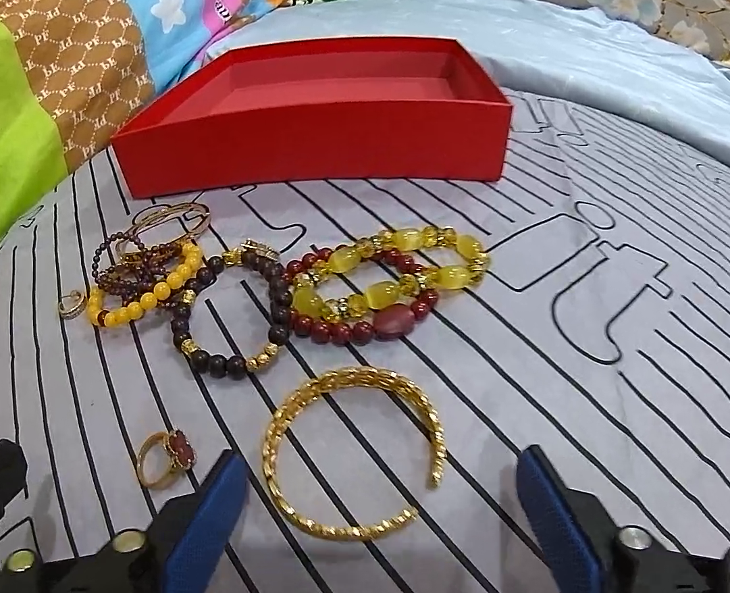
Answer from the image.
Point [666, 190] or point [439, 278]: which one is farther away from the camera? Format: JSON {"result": "point [666, 190]"}
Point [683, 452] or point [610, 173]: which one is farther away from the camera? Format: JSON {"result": "point [610, 173]"}
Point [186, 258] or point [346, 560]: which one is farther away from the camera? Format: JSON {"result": "point [186, 258]"}
